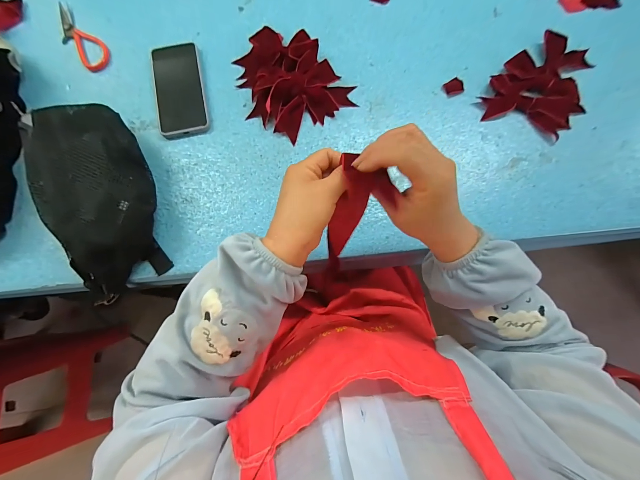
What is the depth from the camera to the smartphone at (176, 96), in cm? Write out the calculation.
Edges: (171, 46), (186, 135)
Actual size parallel to the image plane ~ 14.8 cm
Apparent size = sqrt((186 - 171)**2 + (135 - 46)**2) = 90 px
Focal length ~ 280 px
Distance from the camera = focal length * actual size / apparent size = 280 * 14.8 / 90 = 46.0 cm
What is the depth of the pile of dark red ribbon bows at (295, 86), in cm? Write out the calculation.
Edges: (250, 37), (322, 124)
Actual size parallel to the image plane ~ 18.2 cm
Apparent size = sqrt((322 - 250)**2 + (124 - 37)**2) = 113 px
Distance from the camera = focal length * actual size / apparent size = 280 * 18.2 / 113 = 45.1 cm
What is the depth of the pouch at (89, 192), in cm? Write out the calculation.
Edges: (35, 109), (121, 294)
Actual size parallel to the image plane ~ 27.7 cm
Apparent size = sqrt((121 - 35)**2 + (294 - 109)**2) = 204 px
Distance from the camera = focal length * actual size / apparent size = 280 * 27.7 / 204 = 38.0 cm
